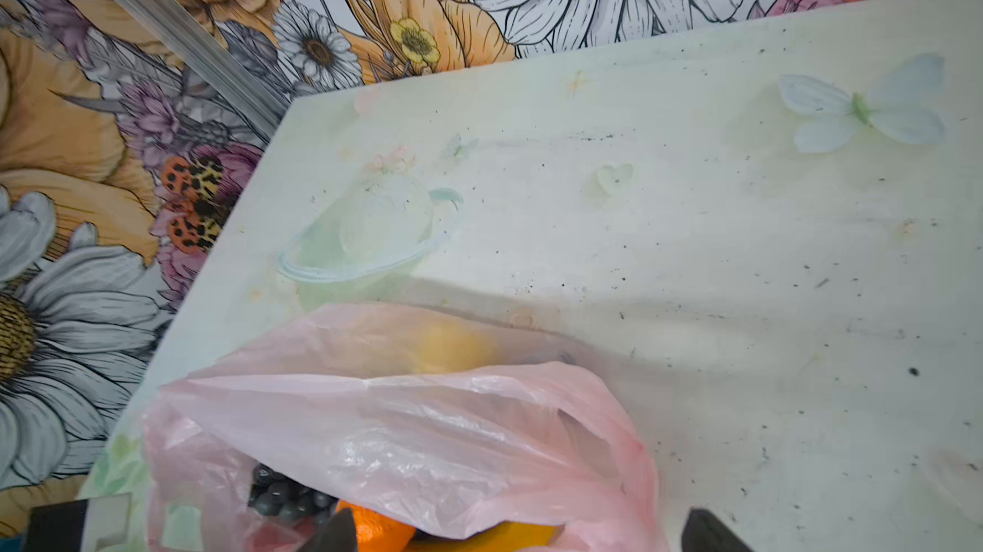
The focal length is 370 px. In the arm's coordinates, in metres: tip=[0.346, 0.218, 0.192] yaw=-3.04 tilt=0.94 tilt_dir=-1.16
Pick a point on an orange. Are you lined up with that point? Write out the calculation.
Orange: at (385, 535)
Where the gripper would land, going straight down: (620, 507)
Gap right in the image ~ -0.129 m
Gap up in the image ~ -0.013 m
Image right, in the arm's axes = (cos(yaw), sin(yaw)) = (cos(-3.04), sin(-3.04)) = (-0.995, -0.101)
Image up, in the arm's axes = (-sin(yaw), cos(yaw)) = (0.101, -0.995)
Move = gap right * image right + gap up * image up = -0.129 * (-0.995, -0.101) + (-0.013) * (0.101, -0.995) = (0.127, 0.026) m
New position = tip + move = (0.346, 0.218) + (0.127, 0.026) = (0.473, 0.244) m
Length of the move = sqrt(0.127**2 + 0.026**2) = 0.130 m
Lined up (within 0.02 m)? 0.130 >= 0.02, so no
